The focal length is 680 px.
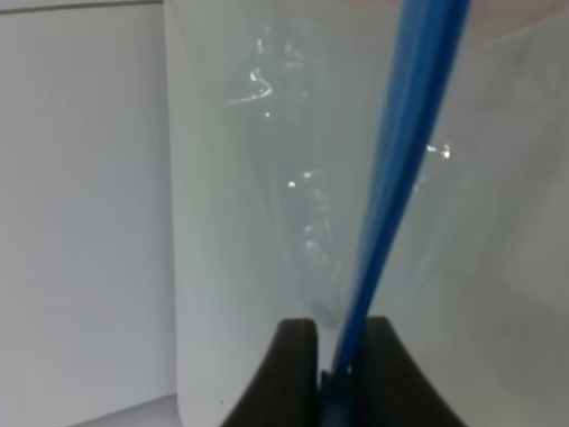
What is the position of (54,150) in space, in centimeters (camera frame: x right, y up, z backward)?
(-17.1, 4.8, -52.1)

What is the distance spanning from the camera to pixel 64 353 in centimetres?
63.9

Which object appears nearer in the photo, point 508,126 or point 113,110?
point 508,126

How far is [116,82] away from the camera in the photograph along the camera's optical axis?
504 millimetres

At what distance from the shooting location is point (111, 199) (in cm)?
55.9

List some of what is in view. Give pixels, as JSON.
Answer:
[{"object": "blue strip", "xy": [409, 143]}]

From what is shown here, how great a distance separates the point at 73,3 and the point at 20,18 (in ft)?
0.12

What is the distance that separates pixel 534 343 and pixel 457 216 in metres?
0.05

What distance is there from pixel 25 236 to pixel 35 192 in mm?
42

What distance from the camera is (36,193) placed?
0.54 metres

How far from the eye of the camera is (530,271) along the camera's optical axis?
199 millimetres

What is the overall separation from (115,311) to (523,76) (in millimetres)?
511

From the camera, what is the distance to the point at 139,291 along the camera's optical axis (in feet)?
2.05

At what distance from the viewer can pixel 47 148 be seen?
519 mm

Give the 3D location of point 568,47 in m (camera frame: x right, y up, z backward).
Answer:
(0.072, 0.042, -0.171)

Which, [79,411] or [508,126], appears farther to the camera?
[79,411]

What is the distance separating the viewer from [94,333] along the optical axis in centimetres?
63.6

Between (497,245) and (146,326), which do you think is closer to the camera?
(497,245)
